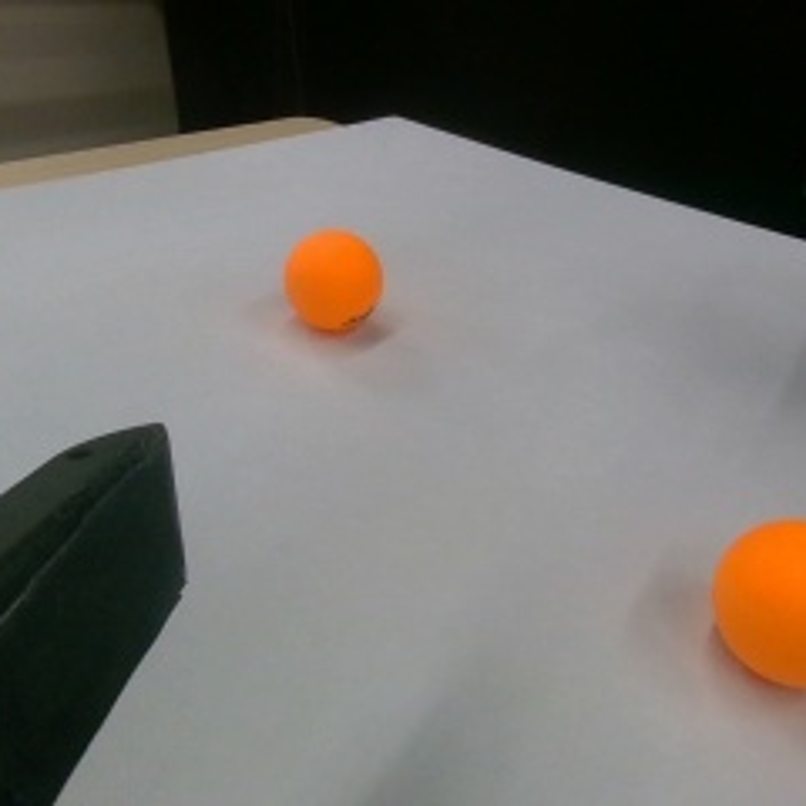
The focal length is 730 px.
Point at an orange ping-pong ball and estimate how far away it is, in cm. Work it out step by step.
Position in the image: (800, 606)
Endpoints: (800, 522), (800, 686)
Size in the image = 686 - 522 = 164 px
Real size: about 3.8 cm
Distance = focal length * real size / size in the image = 730 * 3.8 / 164 = 16.9 cm
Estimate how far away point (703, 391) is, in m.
0.302
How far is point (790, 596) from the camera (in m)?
0.167
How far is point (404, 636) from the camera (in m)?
0.183
